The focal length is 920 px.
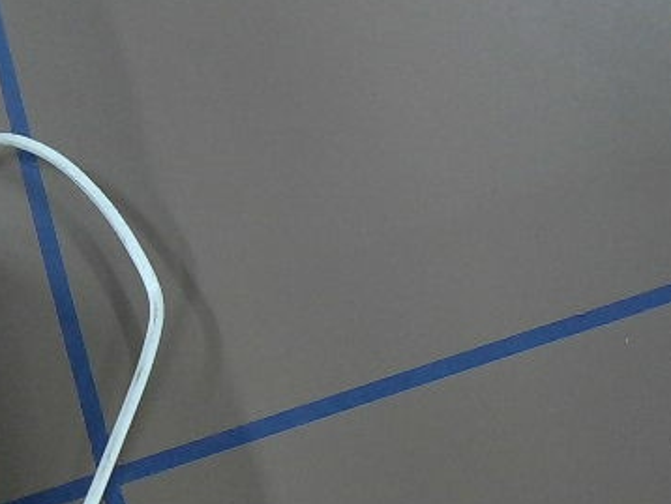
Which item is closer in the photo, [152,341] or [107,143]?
[152,341]

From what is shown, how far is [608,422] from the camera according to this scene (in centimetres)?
46.2

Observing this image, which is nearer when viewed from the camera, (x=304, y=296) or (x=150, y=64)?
(x=304, y=296)

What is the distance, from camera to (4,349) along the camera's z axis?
501 mm

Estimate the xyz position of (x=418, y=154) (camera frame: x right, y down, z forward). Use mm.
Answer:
(47, -55, 516)

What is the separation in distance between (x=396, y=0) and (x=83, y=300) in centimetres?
24.7

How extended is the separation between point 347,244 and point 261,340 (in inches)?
2.72

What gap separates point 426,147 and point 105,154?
0.178 m

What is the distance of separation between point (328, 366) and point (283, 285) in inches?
1.99

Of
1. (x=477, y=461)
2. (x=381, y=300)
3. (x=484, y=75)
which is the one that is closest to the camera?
(x=477, y=461)

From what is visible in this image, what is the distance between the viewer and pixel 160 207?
518mm

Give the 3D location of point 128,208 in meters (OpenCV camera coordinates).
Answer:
(-0.112, -0.023, 0.520)

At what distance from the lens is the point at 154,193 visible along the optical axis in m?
0.521

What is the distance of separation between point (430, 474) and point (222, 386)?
11.7 centimetres

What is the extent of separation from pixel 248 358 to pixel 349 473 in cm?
8.0

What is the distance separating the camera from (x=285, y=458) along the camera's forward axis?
47.1 cm

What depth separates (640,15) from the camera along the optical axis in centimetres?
53.2

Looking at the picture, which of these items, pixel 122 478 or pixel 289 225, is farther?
pixel 289 225

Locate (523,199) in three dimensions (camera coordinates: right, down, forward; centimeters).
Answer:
(10.4, -2.9, 50.2)

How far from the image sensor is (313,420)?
1.559ft

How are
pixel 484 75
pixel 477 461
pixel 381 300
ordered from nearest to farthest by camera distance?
pixel 477 461 → pixel 381 300 → pixel 484 75

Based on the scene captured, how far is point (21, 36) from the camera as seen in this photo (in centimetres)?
55.8

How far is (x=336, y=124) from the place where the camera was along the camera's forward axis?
52.5 centimetres
